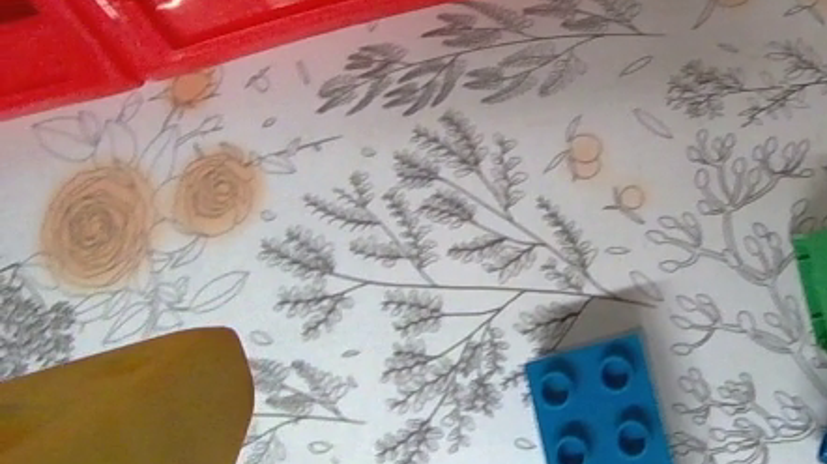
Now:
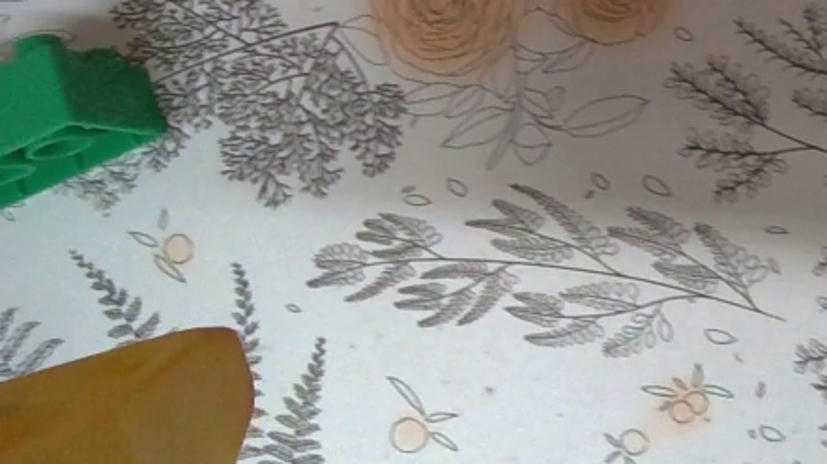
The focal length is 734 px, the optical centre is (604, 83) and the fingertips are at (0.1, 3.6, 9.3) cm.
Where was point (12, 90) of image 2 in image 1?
out of view
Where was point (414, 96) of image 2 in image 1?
[80, 308]
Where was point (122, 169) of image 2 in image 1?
out of view
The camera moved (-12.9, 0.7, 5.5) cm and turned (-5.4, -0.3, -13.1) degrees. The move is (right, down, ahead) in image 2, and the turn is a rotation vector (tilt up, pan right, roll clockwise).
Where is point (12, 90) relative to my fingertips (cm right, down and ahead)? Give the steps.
In image 1: out of view, so can't triangulate
Estimated depth: about 15.5 cm
Right of the camera: about -12.7 cm
Down from the camera: about 0.2 cm
From the fingertips = (right, down, depth) - fingertips = (-12.7, 0.2, 15.5) - (0.1, 3.6, 9.3) = (-12.8, -3.4, 6.2) cm
If I closed now, would that point be between the fingertips? no
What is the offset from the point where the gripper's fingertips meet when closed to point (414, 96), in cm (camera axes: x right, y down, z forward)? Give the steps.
In image 1: (80, 308)
Lens distortion: small
Corrected for the turn = (80, 308) rotated by (5.4, 0.3, 13.1) degrees = (65, 114)
Disparity in x = 65 - 414 = -349 px
Pixels from centre = 65 - 604 = -539 px
Depth = (focal length * move right - pixels from centre * move ahead) / disparity = (734 * (-12.9) - (-539) * 5.5) / (-349) = (-9468.6 - (-2964.5)) / (-349) = -6504.1 / (-349) = 18.6 cm
Right of the camera = (x - centre x) * depth / focal length = (414 - 604) * 18.6 / 734 = -4.8 cm
Down from the camera = (y - centre y) * depth / focal length = (96 - 83) * 18.6 / 734 = 0.3 cm
From the fingertips = (right, down, depth) - fingertips = (-4.8, 0.3, 18.6) - (0.1, 3.6, 9.3) = (-4.9, -3.3, 9.3) cm
If I closed now, would that point be between the fingertips? no
